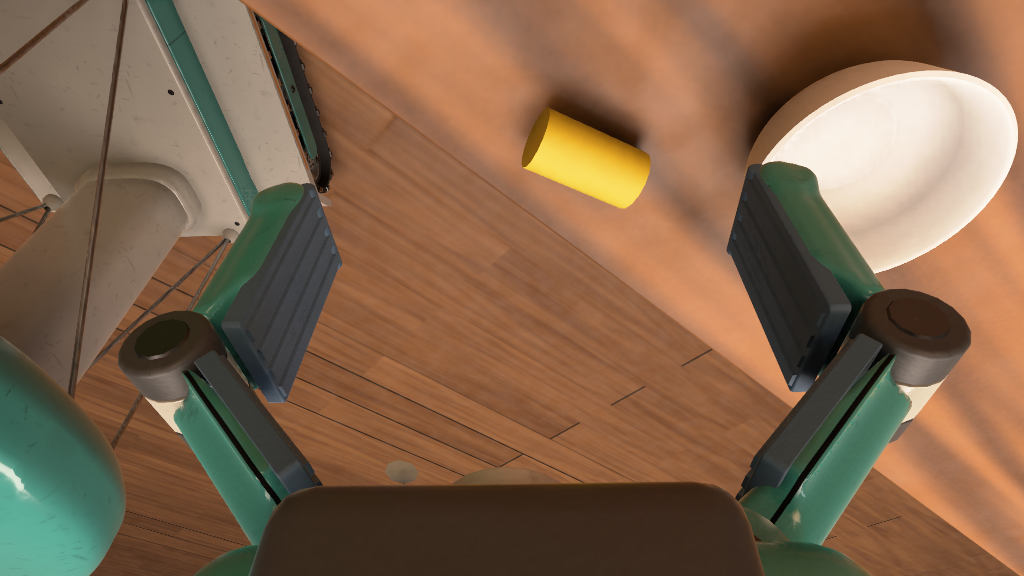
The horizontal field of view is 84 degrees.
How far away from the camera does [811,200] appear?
11.2cm

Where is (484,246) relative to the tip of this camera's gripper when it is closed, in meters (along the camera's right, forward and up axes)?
(-0.066, 1.139, 0.076)

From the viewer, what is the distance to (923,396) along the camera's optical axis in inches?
3.55

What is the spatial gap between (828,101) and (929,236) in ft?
0.267

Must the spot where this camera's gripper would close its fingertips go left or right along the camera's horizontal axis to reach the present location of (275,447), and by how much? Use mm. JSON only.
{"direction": "left", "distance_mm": 37}

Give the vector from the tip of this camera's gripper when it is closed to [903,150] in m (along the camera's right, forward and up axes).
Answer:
(0.148, 0.084, 0.036)

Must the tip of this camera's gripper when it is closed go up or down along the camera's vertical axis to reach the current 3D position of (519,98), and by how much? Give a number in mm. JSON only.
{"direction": "up", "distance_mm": 55}

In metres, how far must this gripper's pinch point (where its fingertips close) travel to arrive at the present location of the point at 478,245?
1.143

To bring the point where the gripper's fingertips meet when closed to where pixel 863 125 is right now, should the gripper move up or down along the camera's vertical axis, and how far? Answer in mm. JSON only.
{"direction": "up", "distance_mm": 44}

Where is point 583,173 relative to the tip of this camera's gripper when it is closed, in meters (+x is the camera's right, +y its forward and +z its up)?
(0.023, 0.077, 0.025)

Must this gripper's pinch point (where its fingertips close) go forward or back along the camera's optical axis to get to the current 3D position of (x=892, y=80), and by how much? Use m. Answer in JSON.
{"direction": "forward", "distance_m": 0.035}

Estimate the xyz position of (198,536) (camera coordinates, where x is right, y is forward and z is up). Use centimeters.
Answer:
(-135.3, 244.4, -107.2)

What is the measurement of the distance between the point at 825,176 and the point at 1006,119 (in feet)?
0.196

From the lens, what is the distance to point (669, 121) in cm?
22.3

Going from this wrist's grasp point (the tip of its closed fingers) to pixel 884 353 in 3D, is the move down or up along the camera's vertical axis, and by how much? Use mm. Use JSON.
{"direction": "down", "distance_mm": 28}

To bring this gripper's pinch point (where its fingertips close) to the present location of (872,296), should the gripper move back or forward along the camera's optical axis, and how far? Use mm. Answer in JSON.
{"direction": "back", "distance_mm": 43}

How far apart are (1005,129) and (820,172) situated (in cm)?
5.8

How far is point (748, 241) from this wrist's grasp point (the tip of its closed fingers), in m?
0.050

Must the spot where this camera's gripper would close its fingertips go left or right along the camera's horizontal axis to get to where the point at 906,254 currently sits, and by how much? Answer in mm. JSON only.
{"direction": "right", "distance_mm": 149}

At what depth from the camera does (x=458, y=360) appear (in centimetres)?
156.2
